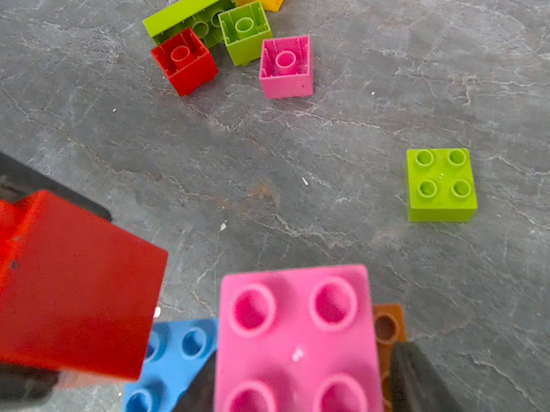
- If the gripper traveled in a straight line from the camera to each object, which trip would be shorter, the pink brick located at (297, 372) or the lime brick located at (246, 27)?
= the pink brick
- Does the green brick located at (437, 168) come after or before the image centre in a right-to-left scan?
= before
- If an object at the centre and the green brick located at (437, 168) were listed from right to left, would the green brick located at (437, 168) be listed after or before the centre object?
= before
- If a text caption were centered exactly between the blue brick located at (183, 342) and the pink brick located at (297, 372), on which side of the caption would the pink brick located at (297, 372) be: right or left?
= right
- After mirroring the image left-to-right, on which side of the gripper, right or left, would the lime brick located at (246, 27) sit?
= right
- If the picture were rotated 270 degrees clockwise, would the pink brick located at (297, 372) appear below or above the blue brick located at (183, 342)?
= above
